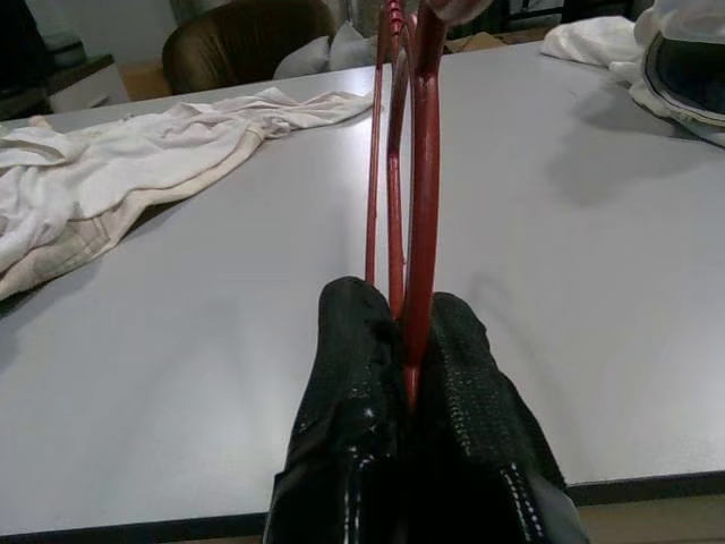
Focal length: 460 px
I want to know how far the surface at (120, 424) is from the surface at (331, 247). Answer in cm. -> About 15.8 cm.
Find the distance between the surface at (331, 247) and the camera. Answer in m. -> About 0.305 m.
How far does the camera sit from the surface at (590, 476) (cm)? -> About 16.3 cm.
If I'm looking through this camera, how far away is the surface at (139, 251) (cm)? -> About 33.6 cm.
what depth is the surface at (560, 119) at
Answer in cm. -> About 44.0 cm.
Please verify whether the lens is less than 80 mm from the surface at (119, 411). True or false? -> False.
